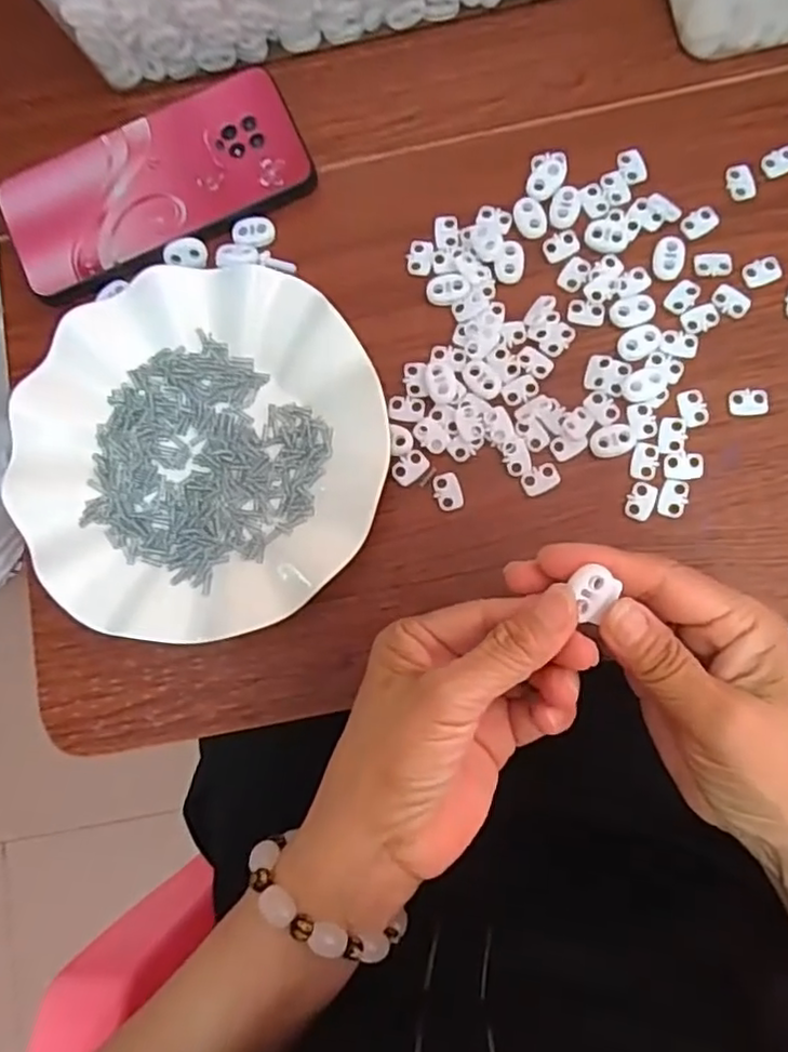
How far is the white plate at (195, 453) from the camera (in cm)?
34.0
